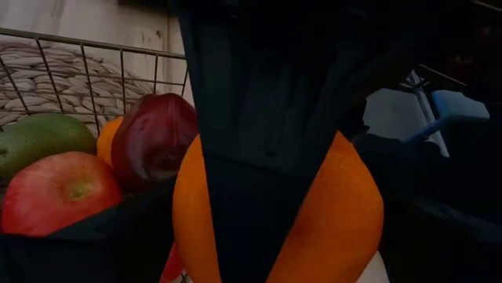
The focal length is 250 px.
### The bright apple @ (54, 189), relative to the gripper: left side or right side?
Left for the bright apple @ (54, 189).

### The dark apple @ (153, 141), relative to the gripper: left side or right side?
Left for the dark apple @ (153, 141).

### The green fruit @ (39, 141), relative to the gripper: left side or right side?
Left for the green fruit @ (39, 141).

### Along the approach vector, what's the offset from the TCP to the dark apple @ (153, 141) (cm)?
That'd be 8.6 centimeters.

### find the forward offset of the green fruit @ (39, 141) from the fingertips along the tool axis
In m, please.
It's 0.093 meters.

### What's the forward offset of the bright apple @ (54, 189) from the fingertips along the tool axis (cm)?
Roughly 5.5 centimeters.

